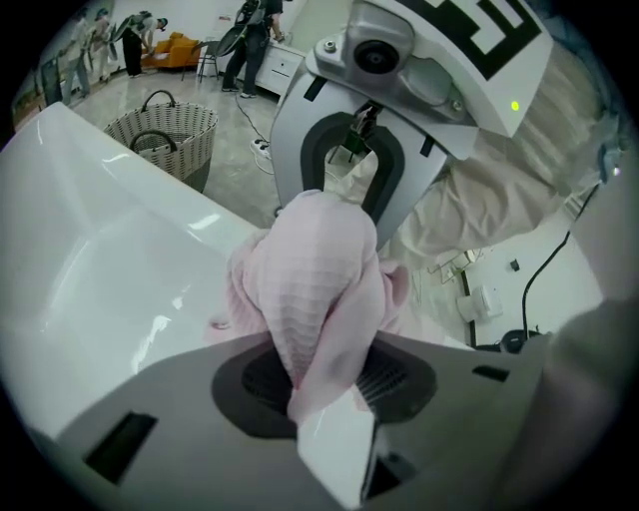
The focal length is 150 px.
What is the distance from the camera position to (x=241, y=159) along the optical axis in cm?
84.0

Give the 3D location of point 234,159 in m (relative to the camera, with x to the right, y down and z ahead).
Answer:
(-0.560, -0.633, 0.812)

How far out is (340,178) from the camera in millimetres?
1312

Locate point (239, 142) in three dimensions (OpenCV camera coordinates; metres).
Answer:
(-0.605, -0.855, 0.896)

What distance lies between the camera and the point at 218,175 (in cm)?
71.8

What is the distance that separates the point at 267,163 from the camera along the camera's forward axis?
0.932m

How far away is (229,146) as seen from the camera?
83.5cm

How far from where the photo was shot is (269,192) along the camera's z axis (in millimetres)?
841

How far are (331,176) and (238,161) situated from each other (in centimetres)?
77.9

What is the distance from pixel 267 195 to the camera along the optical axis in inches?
32.54

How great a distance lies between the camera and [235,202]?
0.711 m
